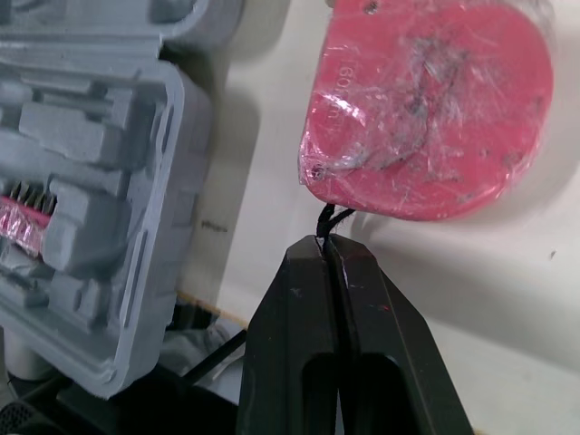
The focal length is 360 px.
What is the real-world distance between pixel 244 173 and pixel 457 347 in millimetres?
83

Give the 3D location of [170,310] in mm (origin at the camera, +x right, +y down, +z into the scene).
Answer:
(-46, 36, 134)

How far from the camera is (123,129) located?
5.35 inches

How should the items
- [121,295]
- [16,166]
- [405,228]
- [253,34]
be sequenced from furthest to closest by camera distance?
[16,166] > [121,295] > [253,34] > [405,228]

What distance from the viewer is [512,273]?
0.281ft

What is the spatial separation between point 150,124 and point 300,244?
90 mm

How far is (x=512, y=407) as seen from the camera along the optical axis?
3.40 inches

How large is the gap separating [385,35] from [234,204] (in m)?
0.070

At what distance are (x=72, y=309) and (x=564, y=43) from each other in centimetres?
18.9

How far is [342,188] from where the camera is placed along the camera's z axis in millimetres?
88

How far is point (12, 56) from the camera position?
16.3cm

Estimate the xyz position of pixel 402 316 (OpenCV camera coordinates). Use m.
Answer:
(0.020, 0.019, 0.065)

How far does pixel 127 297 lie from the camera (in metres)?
0.118

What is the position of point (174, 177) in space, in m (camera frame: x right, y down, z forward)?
(-0.039, -0.013, 0.117)

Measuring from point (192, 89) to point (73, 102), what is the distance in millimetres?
69

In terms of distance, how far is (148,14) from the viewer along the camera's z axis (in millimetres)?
126

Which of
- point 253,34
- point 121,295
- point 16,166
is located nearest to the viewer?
point 253,34

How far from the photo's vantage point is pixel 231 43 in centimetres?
12.4

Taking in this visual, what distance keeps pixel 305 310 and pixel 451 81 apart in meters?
0.059

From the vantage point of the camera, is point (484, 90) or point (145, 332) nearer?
point (484, 90)

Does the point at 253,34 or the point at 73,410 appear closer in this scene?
the point at 253,34

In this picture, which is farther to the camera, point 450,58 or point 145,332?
point 145,332

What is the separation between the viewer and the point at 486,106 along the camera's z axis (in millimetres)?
75
